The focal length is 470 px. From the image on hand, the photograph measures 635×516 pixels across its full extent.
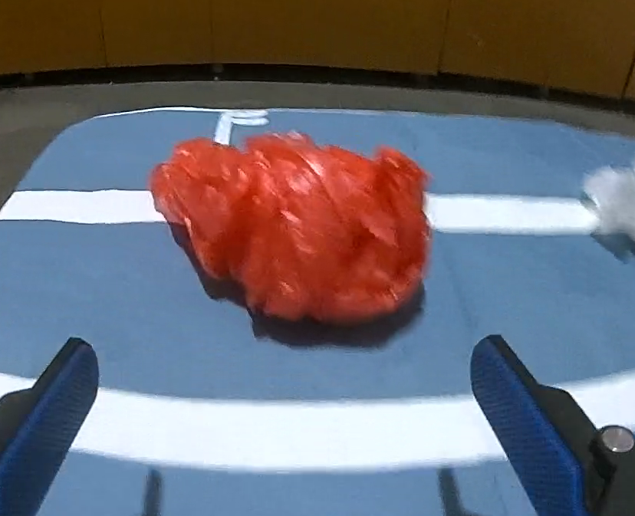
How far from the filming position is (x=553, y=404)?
0.270ft

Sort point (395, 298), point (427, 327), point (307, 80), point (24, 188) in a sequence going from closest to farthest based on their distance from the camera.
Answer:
1. point (395, 298)
2. point (427, 327)
3. point (24, 188)
4. point (307, 80)

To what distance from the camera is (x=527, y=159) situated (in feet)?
1.06

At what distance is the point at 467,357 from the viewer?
202mm

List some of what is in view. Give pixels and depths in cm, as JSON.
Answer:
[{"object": "crumpled red plastic bag", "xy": [297, 229], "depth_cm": 17.6}]

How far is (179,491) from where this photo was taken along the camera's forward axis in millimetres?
152

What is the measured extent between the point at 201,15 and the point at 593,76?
4.702 feet

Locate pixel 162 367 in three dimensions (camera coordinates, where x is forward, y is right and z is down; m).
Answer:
(0.189, -0.065, 0.048)

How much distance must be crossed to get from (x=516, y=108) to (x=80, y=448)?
5.460 feet

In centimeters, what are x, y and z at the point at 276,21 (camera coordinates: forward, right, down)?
(135.1, -12.3, -74.1)

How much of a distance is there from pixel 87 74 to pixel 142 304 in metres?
1.65

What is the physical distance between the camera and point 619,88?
1.49 m

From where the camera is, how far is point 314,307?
0.607 feet

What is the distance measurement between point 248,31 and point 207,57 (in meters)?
0.17

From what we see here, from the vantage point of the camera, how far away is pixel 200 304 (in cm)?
21.5

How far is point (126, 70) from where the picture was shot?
149.3 cm

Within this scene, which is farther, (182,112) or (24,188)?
(182,112)

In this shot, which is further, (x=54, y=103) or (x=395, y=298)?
(x=54, y=103)
